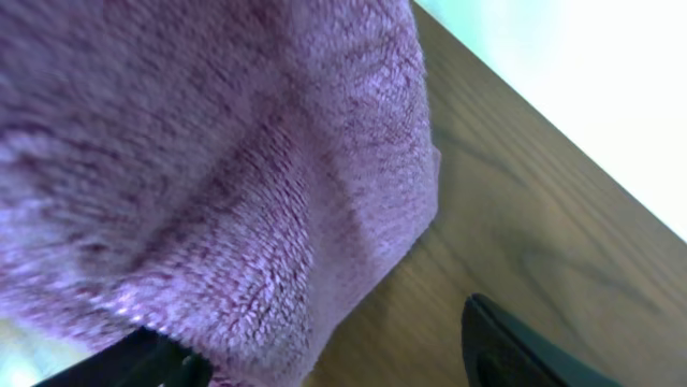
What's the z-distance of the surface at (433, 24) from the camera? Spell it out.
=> ten inches
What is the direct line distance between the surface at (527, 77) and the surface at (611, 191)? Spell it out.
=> four inches
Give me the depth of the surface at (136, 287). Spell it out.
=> three inches
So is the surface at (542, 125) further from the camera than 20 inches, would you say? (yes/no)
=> no
